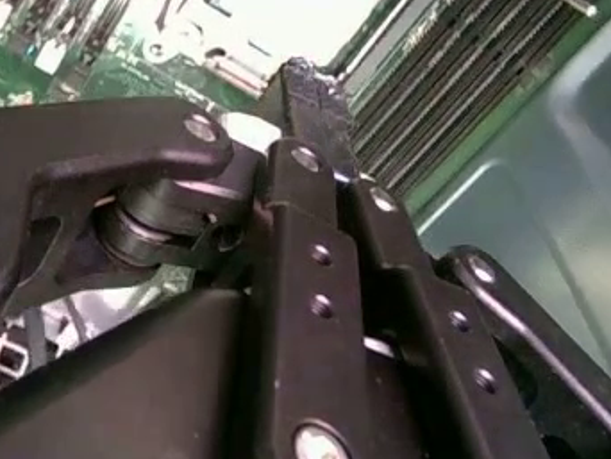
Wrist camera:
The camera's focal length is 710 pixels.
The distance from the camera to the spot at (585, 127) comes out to 23 cm.
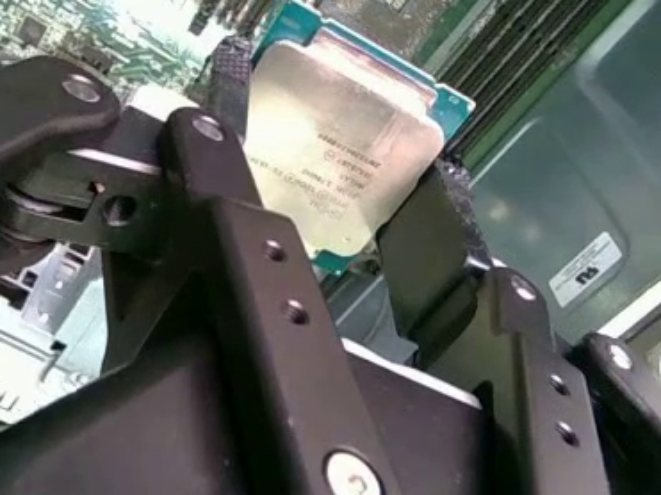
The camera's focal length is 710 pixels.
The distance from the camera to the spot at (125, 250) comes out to 11 cm.
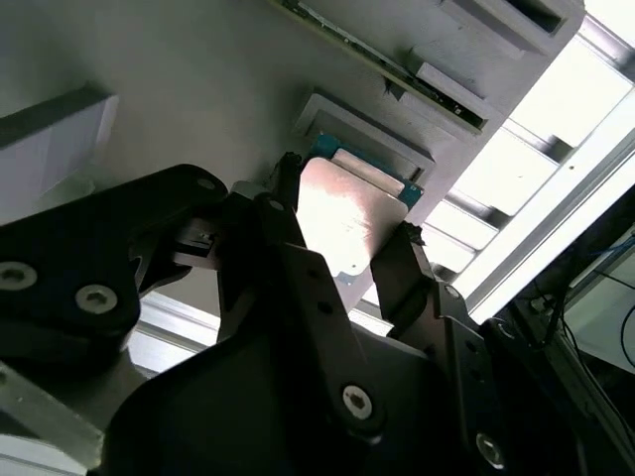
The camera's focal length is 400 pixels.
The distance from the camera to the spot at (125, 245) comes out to 8 cm.
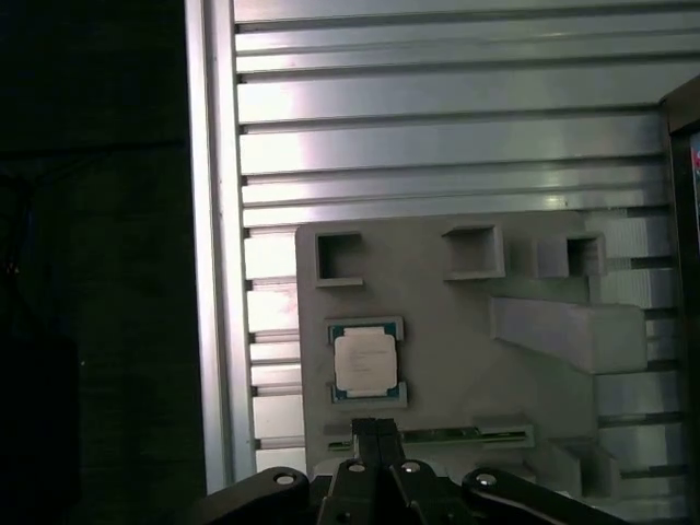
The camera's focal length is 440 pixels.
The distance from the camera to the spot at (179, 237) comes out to 115 cm.
